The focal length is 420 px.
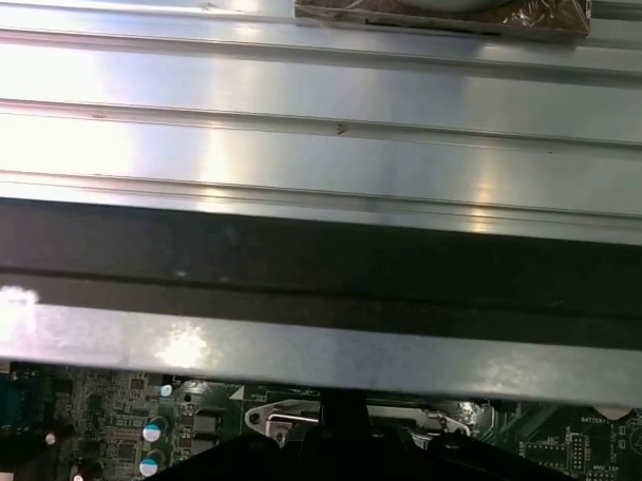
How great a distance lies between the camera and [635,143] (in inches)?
9.08

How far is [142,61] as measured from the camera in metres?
0.230

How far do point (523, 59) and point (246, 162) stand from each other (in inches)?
6.45

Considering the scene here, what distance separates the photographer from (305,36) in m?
0.232

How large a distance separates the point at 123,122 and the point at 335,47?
12.5 centimetres

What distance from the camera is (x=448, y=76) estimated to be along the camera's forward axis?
0.233 meters

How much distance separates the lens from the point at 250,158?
23.1 centimetres

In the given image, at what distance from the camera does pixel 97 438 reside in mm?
189

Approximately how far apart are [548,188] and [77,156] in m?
0.261

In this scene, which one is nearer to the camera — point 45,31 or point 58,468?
point 58,468

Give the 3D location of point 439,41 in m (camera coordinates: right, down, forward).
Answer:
(0.066, -0.110, 0.233)

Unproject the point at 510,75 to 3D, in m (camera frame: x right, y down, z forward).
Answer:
(0.105, -0.092, 0.233)

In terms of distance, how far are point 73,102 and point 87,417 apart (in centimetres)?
16.4

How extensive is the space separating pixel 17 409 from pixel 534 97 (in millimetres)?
302

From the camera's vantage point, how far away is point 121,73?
0.753 ft

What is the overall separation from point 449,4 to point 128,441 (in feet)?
0.881

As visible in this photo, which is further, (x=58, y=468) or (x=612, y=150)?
(x=612, y=150)

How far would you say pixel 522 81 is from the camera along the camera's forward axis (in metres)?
0.233

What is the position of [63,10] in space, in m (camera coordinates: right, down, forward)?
(-0.143, -0.128, 0.229)

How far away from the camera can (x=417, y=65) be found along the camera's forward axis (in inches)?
9.17

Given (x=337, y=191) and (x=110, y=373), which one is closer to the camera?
(x=110, y=373)
